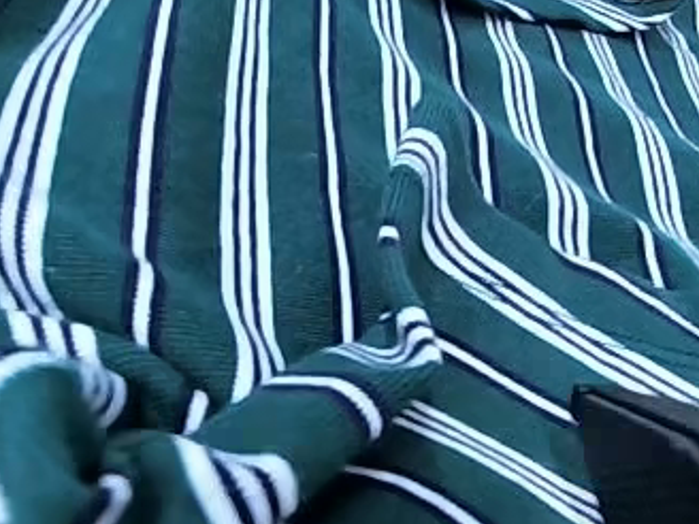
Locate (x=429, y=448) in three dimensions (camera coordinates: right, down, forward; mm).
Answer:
(13, 31, 103)

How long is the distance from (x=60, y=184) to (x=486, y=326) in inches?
3.24

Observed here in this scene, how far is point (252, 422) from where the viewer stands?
0.088 meters

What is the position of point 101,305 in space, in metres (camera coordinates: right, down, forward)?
(-0.038, 0.007, 0.101)

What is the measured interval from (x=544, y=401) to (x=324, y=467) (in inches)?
2.07

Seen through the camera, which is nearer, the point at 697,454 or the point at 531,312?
the point at 697,454

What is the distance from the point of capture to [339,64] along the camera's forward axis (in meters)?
0.166

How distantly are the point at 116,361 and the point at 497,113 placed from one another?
12.6 cm

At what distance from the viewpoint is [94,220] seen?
0.114m

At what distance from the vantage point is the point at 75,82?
5.21 inches

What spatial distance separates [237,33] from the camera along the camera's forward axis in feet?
0.524

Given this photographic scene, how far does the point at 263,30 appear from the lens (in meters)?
0.164

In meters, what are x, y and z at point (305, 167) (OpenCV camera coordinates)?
(-0.009, -0.020, 0.140)

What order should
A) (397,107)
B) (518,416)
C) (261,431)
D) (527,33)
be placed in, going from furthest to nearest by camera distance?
(527,33) > (397,107) > (518,416) > (261,431)

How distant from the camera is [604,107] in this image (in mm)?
196

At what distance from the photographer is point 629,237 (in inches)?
6.23

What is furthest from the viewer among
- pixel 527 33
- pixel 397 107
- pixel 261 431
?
pixel 527 33

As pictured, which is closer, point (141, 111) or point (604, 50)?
point (141, 111)

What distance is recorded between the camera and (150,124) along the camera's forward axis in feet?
0.435

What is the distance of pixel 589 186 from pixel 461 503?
10.4 cm

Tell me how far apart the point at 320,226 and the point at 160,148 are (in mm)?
34

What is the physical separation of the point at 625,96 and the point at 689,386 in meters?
0.109
